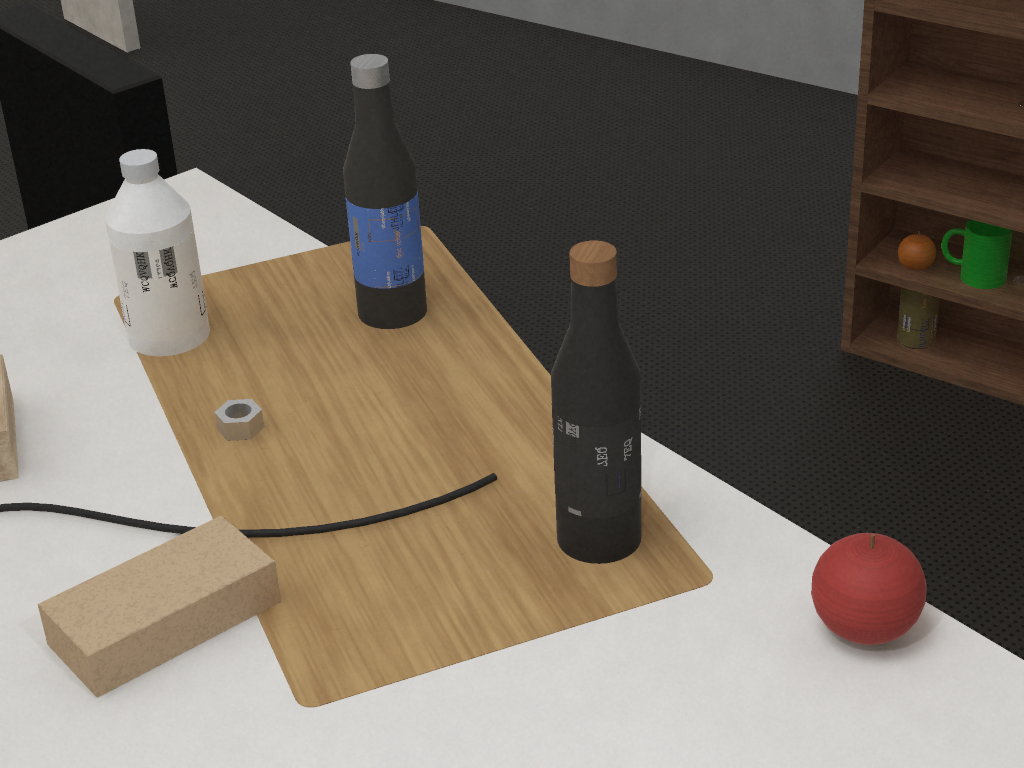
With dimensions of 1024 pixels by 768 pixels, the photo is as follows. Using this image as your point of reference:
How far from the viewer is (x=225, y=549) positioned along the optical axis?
1212 millimetres

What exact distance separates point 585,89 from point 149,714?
3.154m

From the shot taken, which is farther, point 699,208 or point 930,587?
point 699,208

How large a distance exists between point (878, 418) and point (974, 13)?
2.218 feet

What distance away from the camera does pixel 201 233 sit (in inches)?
66.05

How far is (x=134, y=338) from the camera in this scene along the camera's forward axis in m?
1.496

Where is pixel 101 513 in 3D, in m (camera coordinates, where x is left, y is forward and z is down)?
(0.301, 1.304, 0.095)

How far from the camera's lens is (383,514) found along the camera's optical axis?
128.8 centimetres

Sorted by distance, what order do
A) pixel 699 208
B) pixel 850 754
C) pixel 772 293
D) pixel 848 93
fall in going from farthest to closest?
pixel 848 93, pixel 699 208, pixel 772 293, pixel 850 754

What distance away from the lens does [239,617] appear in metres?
1.200

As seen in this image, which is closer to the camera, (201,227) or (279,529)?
(279,529)

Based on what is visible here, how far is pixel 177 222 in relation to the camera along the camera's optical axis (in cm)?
144.3

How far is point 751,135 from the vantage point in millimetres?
3888

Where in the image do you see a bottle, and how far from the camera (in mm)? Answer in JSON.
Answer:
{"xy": [596, 418], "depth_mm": 1173}

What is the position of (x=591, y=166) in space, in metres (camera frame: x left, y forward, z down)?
(-0.169, 3.796, -0.463)

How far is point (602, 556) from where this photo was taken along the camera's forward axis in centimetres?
123.6

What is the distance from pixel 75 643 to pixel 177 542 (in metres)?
0.112

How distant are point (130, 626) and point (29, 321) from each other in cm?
49.0
